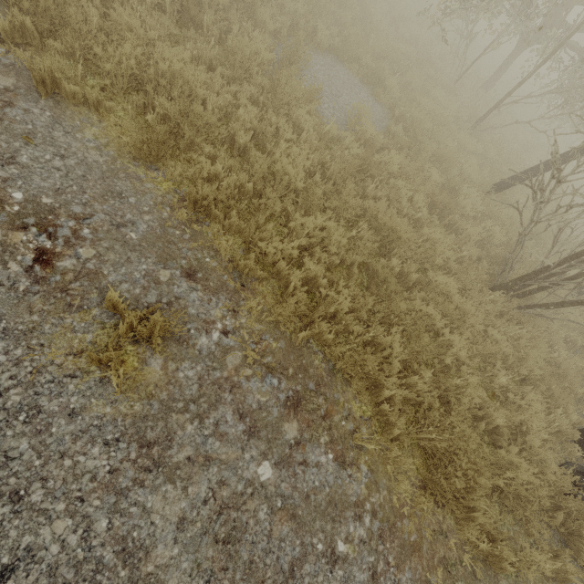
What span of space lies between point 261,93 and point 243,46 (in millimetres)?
773

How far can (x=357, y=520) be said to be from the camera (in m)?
3.00

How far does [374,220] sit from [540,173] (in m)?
2.77

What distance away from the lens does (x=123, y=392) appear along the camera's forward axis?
100 inches

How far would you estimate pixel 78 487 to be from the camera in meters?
2.16

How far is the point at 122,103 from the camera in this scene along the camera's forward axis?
12.9ft

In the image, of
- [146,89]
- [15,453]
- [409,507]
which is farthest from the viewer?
[146,89]

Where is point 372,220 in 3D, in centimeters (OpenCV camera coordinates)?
(136, -121, 493)

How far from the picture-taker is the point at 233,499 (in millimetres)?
2578

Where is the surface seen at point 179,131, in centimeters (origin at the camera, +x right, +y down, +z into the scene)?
(-152, -215, 393)

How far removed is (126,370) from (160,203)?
201 cm

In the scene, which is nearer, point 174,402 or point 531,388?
point 174,402

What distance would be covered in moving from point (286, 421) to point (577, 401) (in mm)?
6364

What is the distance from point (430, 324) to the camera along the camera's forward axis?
14.2ft

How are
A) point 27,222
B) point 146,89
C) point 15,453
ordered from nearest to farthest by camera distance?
1. point 15,453
2. point 27,222
3. point 146,89

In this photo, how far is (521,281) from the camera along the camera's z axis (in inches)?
223

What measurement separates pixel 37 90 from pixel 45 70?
0.23 metres

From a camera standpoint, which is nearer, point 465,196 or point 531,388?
point 531,388

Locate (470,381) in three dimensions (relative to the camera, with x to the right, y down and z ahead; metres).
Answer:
(2.48, 1.25, 4.06)

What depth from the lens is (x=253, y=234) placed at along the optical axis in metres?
3.73

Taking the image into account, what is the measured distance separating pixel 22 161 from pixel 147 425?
2.96 m

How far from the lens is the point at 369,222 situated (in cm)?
504

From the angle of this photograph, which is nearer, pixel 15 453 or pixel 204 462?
pixel 15 453
